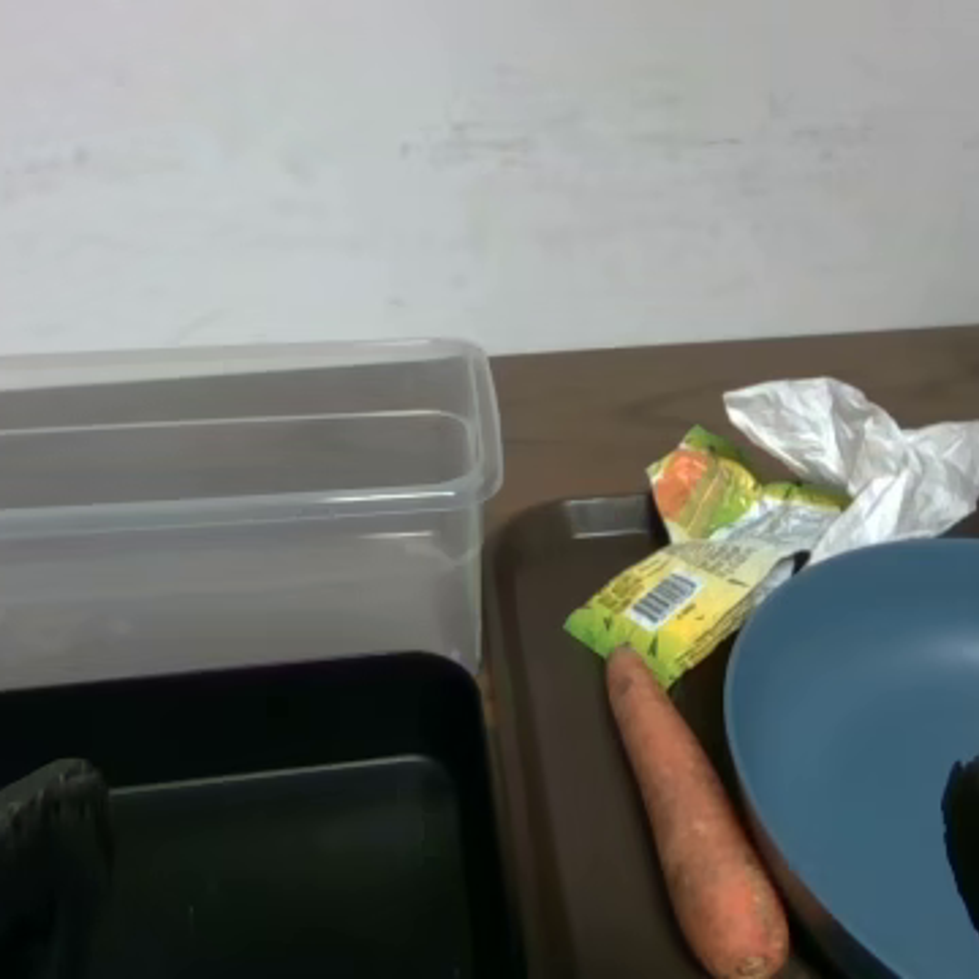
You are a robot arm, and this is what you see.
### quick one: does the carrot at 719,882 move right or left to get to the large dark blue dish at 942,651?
right

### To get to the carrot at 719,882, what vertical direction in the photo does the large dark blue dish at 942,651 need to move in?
down

